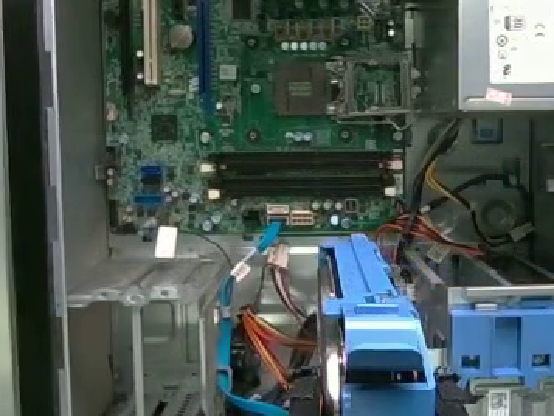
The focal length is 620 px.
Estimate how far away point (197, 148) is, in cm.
49.6
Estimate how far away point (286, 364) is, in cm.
46.4
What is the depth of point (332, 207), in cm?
49.9
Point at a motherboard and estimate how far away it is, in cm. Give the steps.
Position in the image: (261, 75)
Endpoints: (106, 82), (413, 82)
Size in the image = 413 - 106 = 307 px
Physical size ≈ 24.4 cm
Distance = focal length · physical size / size in the image = 620 · 24.4 / 307 = 49.3 cm
